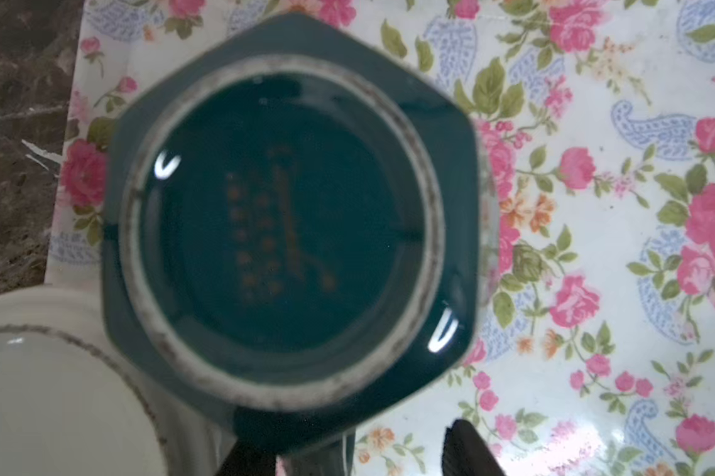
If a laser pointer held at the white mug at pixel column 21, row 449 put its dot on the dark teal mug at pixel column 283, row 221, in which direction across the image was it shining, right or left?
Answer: right
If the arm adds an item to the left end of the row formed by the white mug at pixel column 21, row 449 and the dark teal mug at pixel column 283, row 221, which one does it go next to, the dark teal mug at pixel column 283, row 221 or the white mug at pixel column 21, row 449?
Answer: the white mug
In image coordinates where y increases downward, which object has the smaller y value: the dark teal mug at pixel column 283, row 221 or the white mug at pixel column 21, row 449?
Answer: the dark teal mug
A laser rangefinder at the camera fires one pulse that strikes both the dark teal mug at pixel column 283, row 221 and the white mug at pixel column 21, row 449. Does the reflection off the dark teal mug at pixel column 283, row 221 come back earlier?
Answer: yes
